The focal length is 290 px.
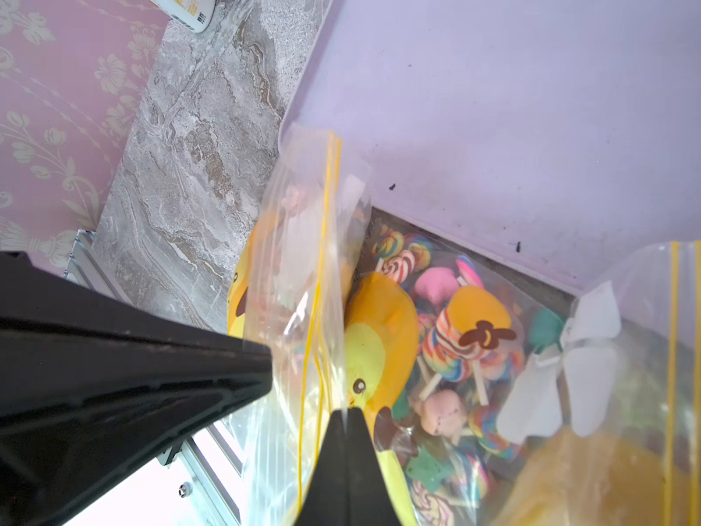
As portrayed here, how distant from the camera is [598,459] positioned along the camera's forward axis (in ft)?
0.353

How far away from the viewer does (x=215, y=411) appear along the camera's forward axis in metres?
0.094

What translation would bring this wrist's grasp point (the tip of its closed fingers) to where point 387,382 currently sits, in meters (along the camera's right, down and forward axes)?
(0.021, 0.006, 0.052)

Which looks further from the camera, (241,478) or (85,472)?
(241,478)

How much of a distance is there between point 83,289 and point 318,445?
0.095 metres

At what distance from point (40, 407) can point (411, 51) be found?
26.0 centimetres

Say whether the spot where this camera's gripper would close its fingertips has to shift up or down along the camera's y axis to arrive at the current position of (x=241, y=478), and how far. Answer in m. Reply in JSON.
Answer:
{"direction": "down", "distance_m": 0.123}

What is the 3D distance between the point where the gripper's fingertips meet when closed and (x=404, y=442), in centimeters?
5.5

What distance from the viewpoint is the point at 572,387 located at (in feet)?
0.342

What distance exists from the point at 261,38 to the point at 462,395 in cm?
36.3

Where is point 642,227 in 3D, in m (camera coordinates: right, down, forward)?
(0.142, -0.016, 0.147)

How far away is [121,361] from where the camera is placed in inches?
2.77

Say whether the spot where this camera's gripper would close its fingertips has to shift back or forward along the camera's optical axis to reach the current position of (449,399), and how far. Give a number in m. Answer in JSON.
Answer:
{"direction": "forward", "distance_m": 0.038}

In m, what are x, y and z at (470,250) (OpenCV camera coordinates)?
(0.072, -0.007, 0.181)

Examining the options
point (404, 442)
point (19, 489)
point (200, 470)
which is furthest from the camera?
point (200, 470)

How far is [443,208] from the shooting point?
19.5 centimetres

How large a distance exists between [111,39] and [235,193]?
0.369m

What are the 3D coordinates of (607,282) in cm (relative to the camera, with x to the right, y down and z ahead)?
(10.0, 0.7, 11.8)

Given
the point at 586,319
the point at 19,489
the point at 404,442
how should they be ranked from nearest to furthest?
the point at 19,489, the point at 586,319, the point at 404,442

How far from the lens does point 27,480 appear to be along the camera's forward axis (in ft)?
0.241

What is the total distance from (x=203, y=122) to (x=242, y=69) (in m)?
0.075

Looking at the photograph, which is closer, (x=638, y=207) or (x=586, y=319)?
(x=586, y=319)

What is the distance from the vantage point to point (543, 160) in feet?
0.559

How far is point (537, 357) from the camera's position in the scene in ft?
0.413

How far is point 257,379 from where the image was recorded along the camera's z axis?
0.306 ft

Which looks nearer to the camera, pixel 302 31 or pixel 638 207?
pixel 638 207

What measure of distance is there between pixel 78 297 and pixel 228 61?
35.4 cm
